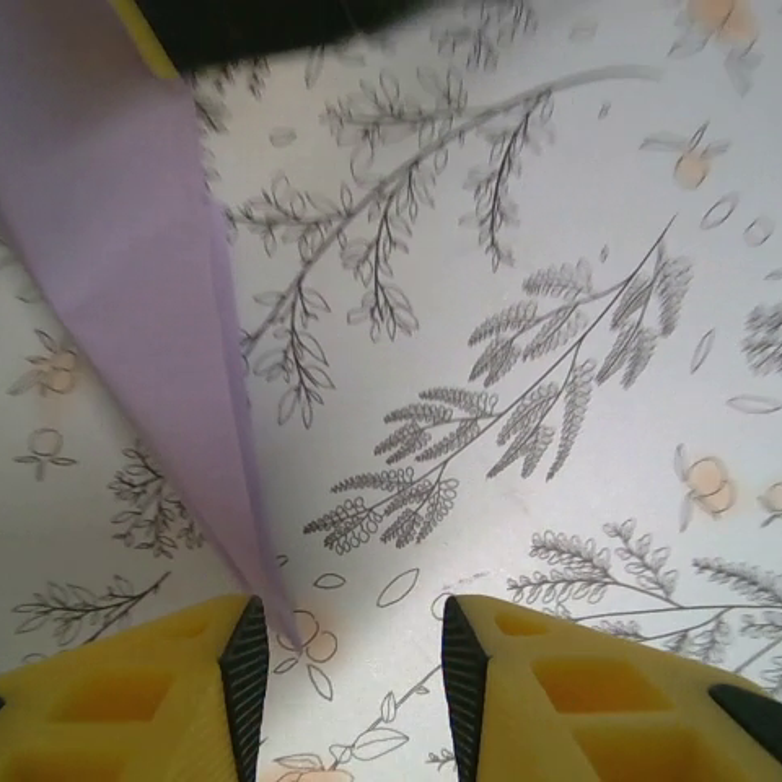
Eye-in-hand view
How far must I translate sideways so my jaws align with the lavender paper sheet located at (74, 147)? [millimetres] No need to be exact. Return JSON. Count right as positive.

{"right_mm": -58}

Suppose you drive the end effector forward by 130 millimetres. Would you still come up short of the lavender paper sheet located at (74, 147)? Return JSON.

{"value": false}

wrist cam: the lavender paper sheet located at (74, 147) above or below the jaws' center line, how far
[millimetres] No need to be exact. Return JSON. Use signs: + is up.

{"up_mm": 60}

